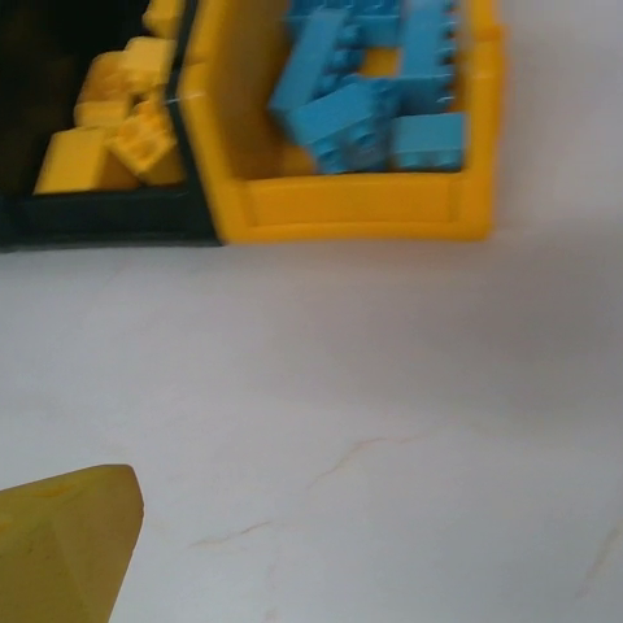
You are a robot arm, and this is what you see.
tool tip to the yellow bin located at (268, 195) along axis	149 millimeters
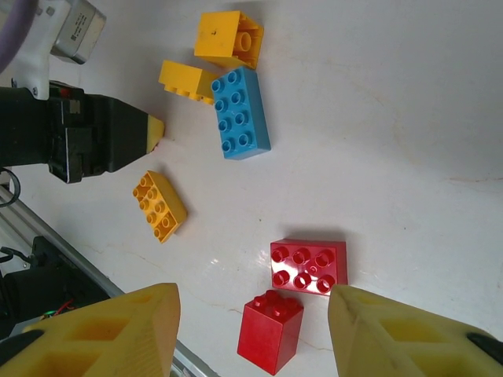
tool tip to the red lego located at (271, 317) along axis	74 millimeters
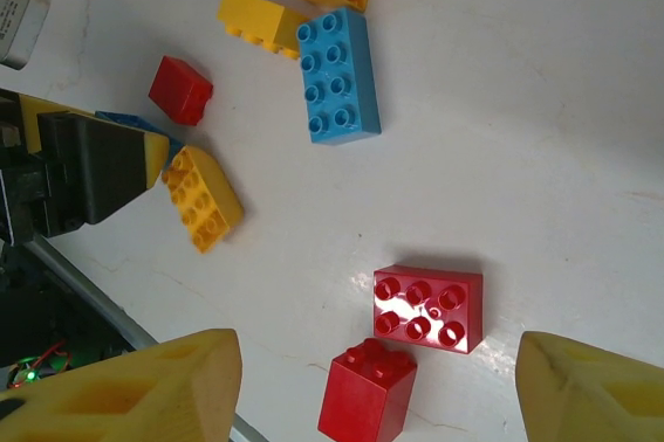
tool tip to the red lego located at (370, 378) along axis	79 millimeters
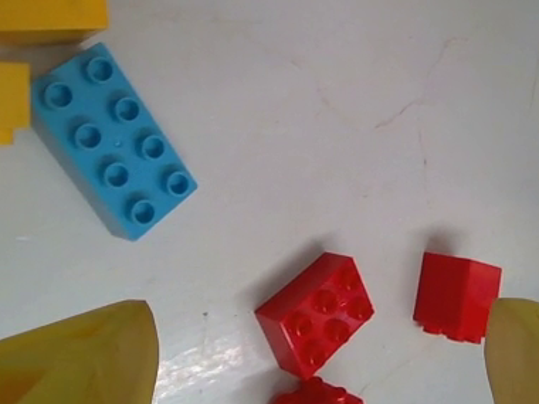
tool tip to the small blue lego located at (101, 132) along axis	95 millimeters
